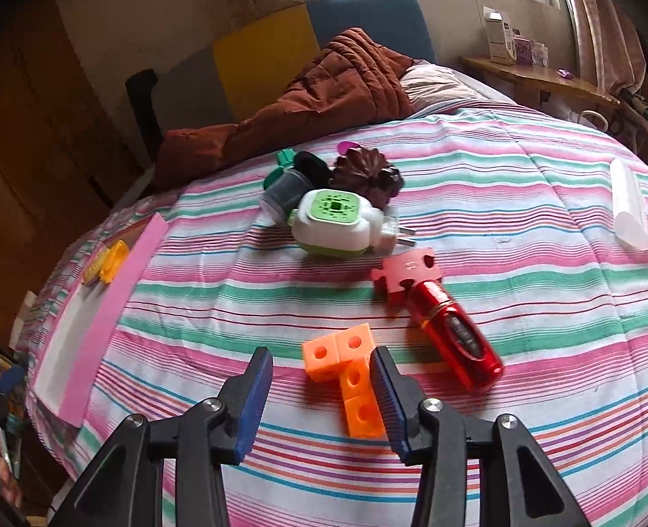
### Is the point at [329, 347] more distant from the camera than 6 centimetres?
Yes.

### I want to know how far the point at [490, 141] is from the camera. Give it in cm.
27.8 centimetres.

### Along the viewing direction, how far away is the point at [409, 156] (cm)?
29.4 centimetres.

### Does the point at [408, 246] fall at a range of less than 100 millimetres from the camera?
No.

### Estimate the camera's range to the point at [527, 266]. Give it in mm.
154 millimetres.

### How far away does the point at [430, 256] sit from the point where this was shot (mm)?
172 millimetres.

